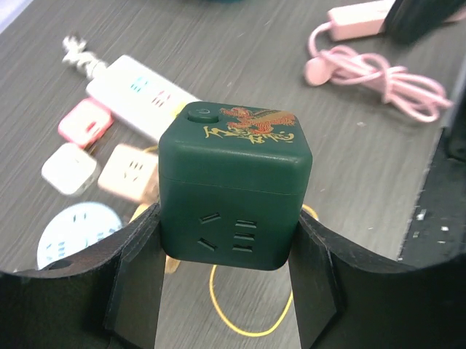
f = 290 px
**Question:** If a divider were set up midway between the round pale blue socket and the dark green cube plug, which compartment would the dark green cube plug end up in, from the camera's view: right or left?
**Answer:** right

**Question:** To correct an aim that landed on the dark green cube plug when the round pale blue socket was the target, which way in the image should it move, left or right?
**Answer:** left

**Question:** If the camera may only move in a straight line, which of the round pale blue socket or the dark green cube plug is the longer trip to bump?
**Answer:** the round pale blue socket

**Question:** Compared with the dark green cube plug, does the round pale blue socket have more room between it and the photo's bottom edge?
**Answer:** no

